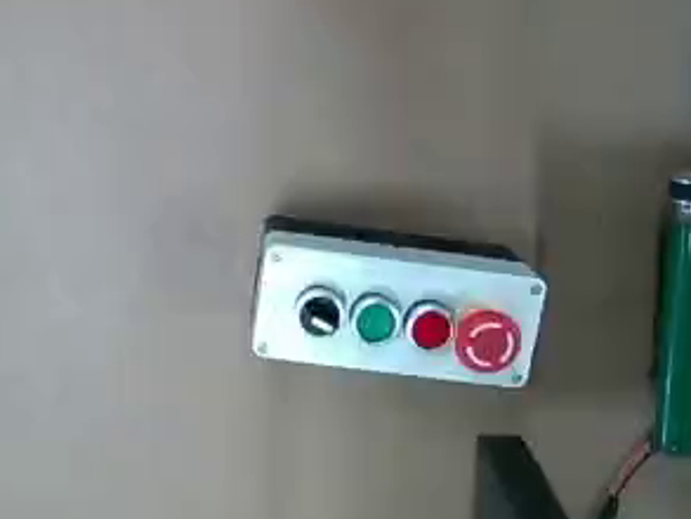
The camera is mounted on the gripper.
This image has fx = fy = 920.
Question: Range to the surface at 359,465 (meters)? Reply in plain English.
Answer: Maybe 0.664 metres.

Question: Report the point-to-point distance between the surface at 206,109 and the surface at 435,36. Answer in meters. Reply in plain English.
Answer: Approximately 0.153 metres.

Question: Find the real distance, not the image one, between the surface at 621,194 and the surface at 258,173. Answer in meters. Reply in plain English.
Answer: Close to 0.242 metres.

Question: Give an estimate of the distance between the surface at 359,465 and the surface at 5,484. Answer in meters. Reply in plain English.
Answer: 0.247 metres

